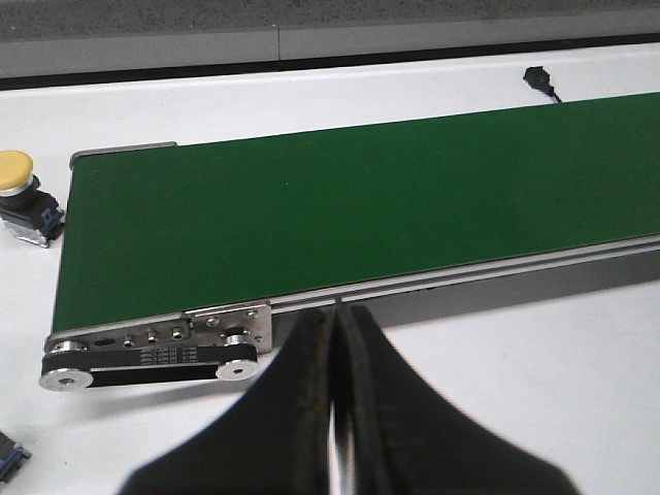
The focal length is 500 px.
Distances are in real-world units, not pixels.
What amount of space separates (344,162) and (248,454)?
0.345 metres

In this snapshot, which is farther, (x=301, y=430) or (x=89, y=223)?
(x=89, y=223)

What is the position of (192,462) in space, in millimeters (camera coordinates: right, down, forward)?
(-17, 29, 61)

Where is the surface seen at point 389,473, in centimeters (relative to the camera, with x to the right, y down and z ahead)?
(0.7, 3.1, 6.3)

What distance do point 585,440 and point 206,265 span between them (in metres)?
0.278

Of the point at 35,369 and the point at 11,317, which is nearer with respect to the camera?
the point at 35,369

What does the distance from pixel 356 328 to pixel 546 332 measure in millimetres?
332

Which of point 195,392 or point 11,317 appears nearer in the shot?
point 195,392

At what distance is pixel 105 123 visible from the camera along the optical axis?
51.5 cm

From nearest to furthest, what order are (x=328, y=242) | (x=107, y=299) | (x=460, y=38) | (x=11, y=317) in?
(x=107, y=299), (x=328, y=242), (x=11, y=317), (x=460, y=38)

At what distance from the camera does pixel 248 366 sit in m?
0.325

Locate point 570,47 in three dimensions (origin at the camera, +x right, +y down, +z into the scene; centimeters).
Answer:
(30.2, -22.3, 64.3)

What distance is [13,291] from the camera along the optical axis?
1.293 ft

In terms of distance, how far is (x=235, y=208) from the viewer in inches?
14.36

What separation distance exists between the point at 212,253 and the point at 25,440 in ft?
0.552

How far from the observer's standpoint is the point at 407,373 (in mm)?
86

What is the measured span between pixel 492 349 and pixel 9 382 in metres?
0.343

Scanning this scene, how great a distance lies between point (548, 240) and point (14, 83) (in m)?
0.549

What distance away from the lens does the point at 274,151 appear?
15.84 inches

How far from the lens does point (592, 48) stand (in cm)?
63.9

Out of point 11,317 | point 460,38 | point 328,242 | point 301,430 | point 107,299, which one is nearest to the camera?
point 301,430

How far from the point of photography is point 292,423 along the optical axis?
0.071 meters

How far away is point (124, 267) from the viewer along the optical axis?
33.0 centimetres
